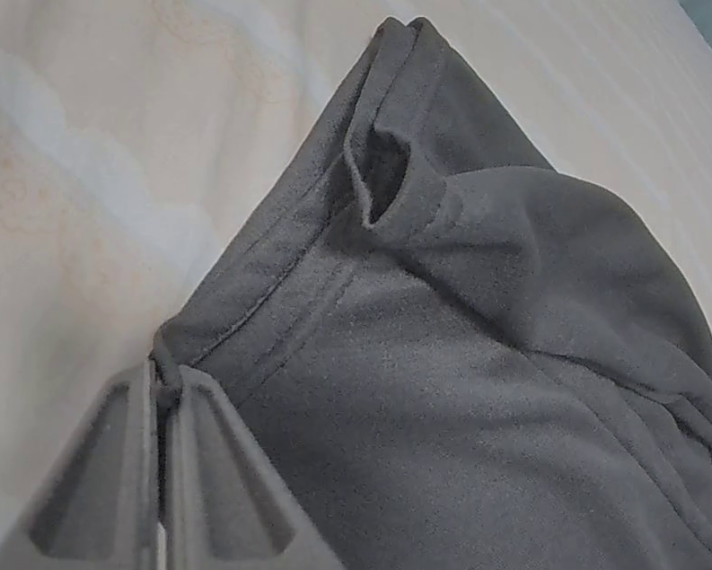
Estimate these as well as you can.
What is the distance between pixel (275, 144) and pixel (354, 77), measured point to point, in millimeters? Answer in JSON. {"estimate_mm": 48}
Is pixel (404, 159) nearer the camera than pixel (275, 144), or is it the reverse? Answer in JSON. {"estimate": "pixel (275, 144)"}
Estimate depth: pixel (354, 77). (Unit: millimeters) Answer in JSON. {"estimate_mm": 158}
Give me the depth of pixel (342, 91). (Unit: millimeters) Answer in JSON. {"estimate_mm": 152}
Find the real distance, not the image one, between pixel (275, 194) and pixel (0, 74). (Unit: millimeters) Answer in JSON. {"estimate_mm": 80}
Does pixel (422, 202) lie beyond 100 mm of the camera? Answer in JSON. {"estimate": true}
